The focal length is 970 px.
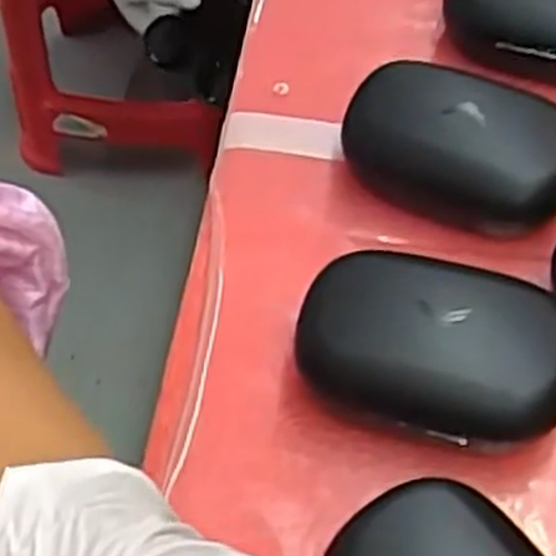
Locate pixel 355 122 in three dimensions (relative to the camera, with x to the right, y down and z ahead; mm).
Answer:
(29, -59, 362)

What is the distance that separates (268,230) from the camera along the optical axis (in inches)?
14.23

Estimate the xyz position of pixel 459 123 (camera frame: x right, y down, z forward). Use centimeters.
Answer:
(6.4, -5.5, 33.8)

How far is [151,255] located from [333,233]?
113.4 cm

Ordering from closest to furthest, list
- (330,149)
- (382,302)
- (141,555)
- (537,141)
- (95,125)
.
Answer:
(141,555), (382,302), (537,141), (330,149), (95,125)

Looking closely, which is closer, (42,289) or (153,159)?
(42,289)

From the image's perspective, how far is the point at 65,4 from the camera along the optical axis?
156.1cm

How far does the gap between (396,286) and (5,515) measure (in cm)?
14.9

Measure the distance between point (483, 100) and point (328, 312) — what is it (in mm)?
104

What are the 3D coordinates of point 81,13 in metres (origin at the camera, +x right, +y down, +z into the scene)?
(-0.314, -0.425, 1.574)

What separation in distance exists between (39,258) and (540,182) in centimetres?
16.9

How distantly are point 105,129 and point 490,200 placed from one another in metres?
1.092

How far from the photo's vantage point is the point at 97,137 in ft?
4.515

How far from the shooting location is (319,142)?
0.385 meters

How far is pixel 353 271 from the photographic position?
0.309 meters

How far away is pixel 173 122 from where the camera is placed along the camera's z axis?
52.61 inches

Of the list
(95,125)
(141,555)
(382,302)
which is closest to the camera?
(141,555)

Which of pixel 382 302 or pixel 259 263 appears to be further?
pixel 259 263

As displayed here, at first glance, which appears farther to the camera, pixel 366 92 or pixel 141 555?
pixel 366 92

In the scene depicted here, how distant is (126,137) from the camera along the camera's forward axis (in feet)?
4.484

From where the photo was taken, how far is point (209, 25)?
28.93 inches

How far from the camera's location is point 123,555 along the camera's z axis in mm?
178
